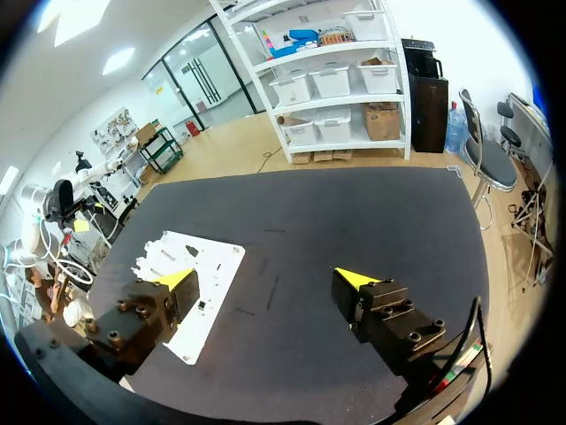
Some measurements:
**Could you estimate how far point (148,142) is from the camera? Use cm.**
270.9

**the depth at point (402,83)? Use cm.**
82.9

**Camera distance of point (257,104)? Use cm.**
296.7

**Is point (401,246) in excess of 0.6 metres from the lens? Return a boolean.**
false

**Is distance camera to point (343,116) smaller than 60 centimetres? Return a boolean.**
false

